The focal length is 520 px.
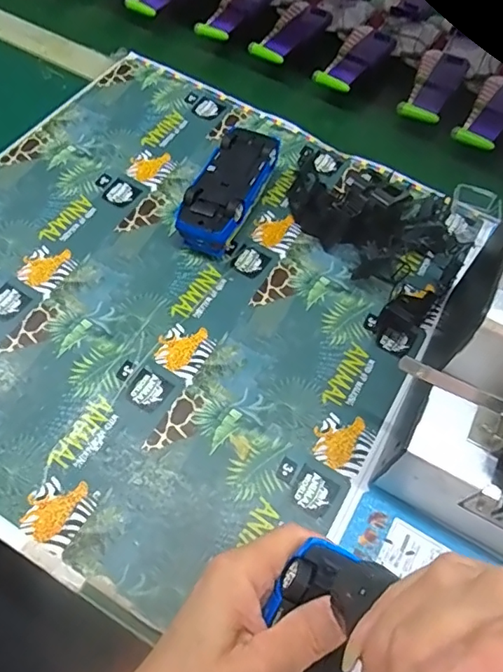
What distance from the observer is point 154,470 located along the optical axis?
0.359 meters

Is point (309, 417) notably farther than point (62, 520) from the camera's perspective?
Yes

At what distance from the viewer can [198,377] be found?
397 mm

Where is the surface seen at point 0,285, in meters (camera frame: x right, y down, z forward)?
(-0.207, -0.041, 0.425)

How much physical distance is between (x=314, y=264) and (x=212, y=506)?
0.225 meters

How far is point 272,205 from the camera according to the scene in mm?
488

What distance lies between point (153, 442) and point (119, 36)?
23.21 inches

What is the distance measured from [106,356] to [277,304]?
0.145m

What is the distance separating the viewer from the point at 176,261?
0.450m

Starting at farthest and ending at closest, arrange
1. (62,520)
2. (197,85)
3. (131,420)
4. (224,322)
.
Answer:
(197,85) > (224,322) > (131,420) > (62,520)

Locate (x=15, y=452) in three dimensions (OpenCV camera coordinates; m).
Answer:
(-0.165, 0.082, 0.361)

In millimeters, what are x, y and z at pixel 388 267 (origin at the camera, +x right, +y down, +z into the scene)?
(122, -61, 459)

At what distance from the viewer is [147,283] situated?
0.436 metres

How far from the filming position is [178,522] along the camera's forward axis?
0.344 m

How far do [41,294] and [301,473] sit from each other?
25.2cm

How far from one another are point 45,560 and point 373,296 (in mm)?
318

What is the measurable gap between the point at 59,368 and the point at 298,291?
0.667 ft

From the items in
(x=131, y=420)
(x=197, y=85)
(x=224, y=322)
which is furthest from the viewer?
(x=197, y=85)

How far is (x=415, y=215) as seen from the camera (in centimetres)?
45.3

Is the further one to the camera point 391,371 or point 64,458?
point 391,371

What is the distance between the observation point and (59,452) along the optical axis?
361mm

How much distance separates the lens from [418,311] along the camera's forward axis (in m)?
0.424

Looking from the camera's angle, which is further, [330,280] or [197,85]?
[197,85]
